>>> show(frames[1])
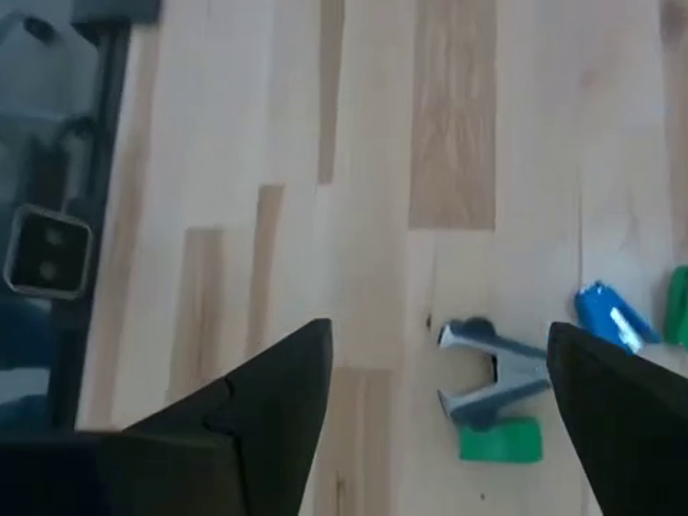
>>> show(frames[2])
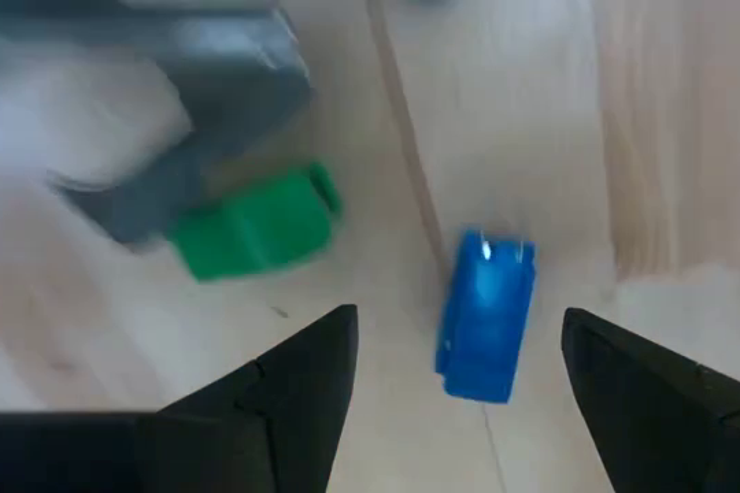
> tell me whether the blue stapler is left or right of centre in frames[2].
right
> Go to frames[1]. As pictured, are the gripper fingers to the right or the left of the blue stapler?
left
